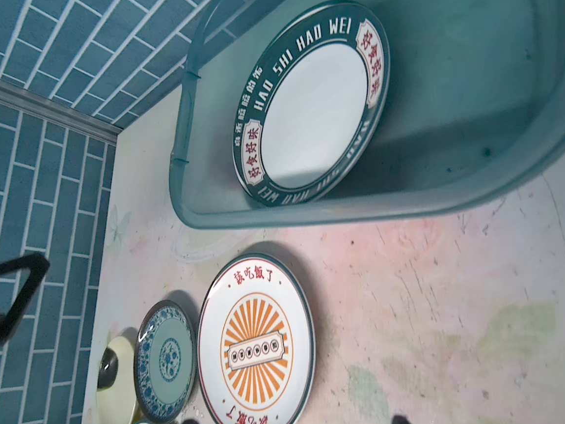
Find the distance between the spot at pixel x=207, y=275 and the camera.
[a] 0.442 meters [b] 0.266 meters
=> a
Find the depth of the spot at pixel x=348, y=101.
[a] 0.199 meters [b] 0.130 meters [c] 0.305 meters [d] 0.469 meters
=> c
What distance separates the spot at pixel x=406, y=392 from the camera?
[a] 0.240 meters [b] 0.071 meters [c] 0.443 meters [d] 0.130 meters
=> a
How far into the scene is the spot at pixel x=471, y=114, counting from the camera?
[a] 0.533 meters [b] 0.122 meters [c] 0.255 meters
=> c
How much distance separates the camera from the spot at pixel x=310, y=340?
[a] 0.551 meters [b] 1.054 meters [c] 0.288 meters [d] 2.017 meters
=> c
